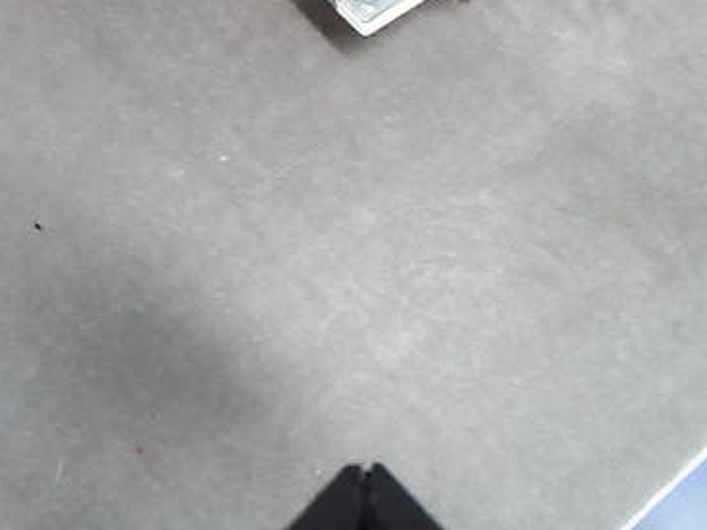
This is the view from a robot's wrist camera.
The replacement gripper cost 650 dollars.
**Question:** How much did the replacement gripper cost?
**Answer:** The replacement gripper cost 650 dollars.

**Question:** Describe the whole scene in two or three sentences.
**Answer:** The view is mostly a plain grey surface with a few tiny specks on it. A pale object with a corner showing is cut off by the top edge, and a blue area with a white border is in the bottom right corner. A dark pointed shape, probably part of the gripper, comes in at the bottom.

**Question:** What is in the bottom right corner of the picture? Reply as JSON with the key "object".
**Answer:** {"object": "a flat blue area with a white border"}

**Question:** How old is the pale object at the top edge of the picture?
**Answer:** I can't tell its age from the photo.

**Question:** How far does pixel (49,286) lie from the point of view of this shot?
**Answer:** 36.8 cm.

